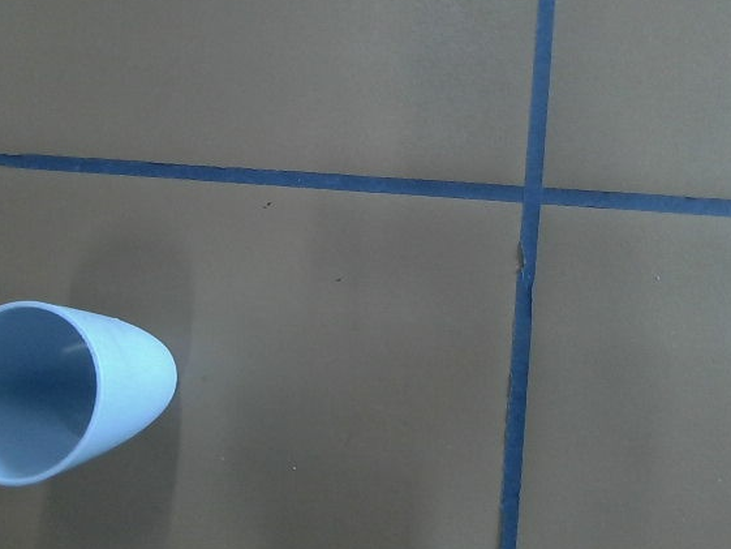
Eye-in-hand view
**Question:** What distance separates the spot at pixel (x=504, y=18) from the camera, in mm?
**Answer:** 367 millimeters

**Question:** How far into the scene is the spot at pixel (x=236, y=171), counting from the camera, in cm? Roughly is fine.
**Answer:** 37 centimeters

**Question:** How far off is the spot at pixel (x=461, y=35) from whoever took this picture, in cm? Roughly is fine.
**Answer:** 37 centimeters

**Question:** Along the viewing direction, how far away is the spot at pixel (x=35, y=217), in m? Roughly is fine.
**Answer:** 0.39 meters

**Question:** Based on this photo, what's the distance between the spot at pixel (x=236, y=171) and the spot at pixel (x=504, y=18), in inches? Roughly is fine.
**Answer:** 8 inches

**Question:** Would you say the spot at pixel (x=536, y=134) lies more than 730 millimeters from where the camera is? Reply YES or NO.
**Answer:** NO

